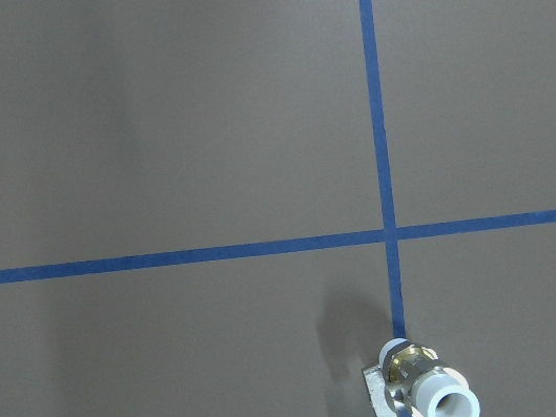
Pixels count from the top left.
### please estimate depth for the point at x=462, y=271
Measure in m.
0.398 m

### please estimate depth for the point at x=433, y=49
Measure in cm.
38.9 cm

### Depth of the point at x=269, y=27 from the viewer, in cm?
37.4 cm

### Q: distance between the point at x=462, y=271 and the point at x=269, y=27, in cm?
24.7 cm

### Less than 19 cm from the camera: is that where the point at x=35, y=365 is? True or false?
False

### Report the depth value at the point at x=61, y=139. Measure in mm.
361 mm

